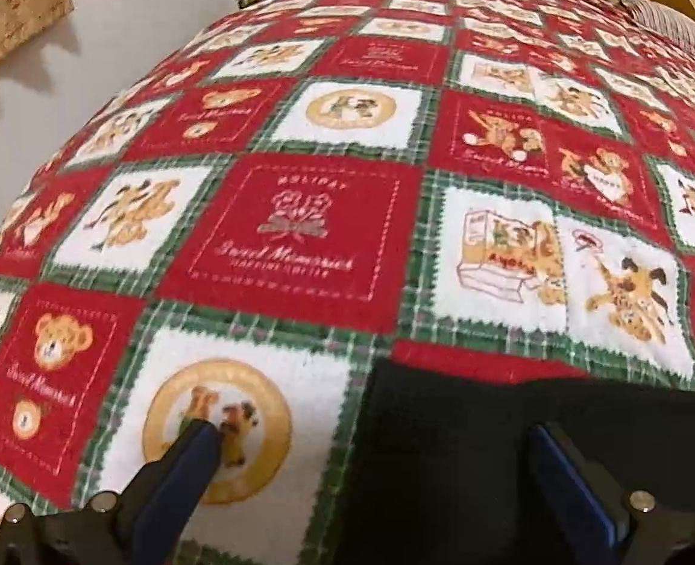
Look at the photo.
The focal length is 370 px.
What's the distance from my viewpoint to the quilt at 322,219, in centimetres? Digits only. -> 16.2
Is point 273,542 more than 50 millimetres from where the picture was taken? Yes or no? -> Yes
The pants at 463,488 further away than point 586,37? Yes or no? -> No
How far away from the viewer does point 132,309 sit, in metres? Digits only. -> 0.139
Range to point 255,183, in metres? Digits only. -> 0.177
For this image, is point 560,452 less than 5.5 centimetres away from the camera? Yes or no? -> No
